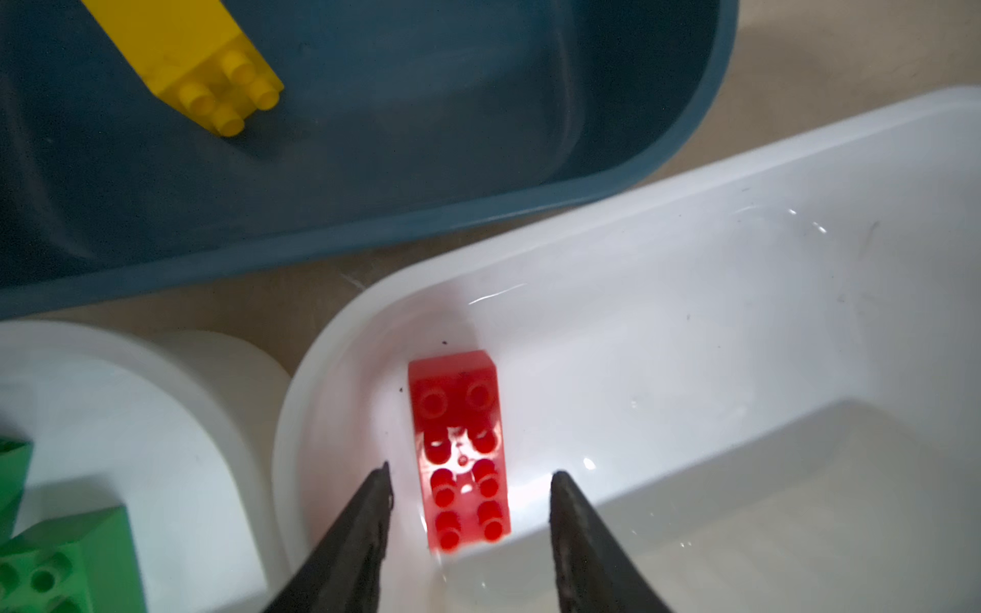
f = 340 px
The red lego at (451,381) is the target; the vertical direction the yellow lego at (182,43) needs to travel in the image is down.
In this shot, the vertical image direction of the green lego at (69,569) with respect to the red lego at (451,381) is down.
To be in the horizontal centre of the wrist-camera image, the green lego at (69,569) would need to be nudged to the right.
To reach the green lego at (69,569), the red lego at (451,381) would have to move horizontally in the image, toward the left.
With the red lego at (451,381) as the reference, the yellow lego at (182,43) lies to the left in the picture.
